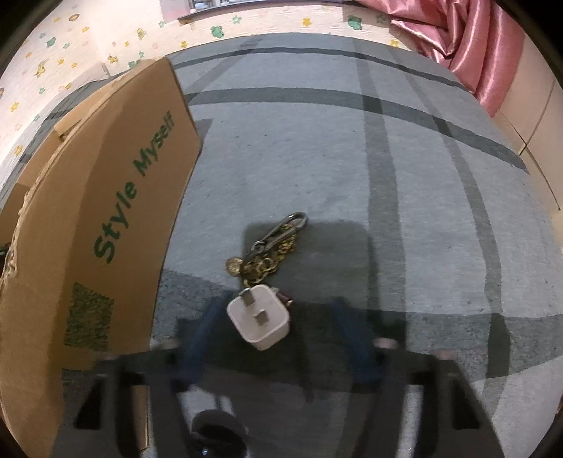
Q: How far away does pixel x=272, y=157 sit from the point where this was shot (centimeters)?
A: I'd estimate 19.2 cm.
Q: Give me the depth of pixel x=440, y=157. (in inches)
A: Pixel x=440, y=157 sits about 7.2 in away.
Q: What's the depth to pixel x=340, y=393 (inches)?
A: Around 4.0 in.
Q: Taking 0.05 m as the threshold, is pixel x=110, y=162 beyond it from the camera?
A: Yes
